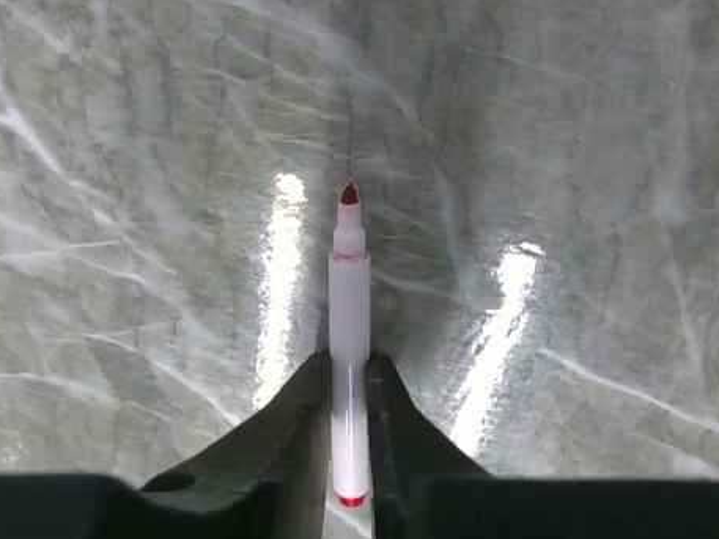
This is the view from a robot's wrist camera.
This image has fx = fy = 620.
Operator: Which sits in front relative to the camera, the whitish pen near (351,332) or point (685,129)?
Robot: That would be point (685,129).
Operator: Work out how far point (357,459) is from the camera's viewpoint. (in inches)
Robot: It's roughly 5.9 in from the lens.
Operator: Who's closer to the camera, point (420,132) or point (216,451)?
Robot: Looks like point (216,451).
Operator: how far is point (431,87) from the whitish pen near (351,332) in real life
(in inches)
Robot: Roughly 2.2 in in a straight line.
